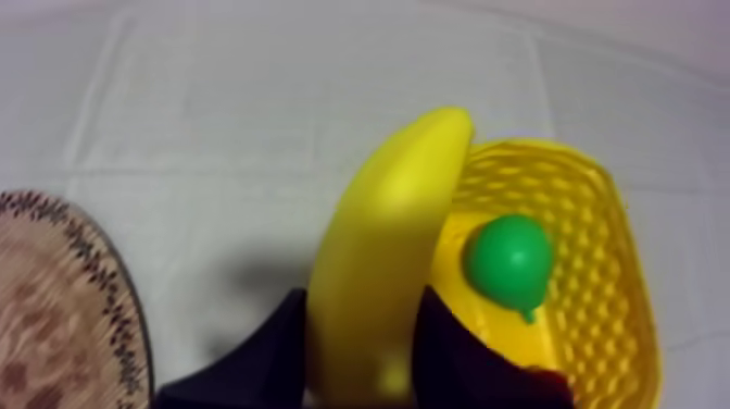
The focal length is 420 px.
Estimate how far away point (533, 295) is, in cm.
29.6
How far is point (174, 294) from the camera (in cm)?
29.5
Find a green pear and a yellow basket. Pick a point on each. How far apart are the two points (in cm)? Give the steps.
Green pear: at (508, 259), depth ≈ 28.8 cm
Yellow basket: at (598, 283), depth ≈ 28.3 cm
Offset in the image plane ≈ 7.6 cm
Depth offset = 28.8 − 28.3 = 0.5 cm
Distance = √(offset in the image plane² + depth offset²) = √(7.6² + 0.5²) = 7.6 cm
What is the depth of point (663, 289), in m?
0.356
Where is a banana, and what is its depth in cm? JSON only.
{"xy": [391, 218], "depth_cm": 10.5}
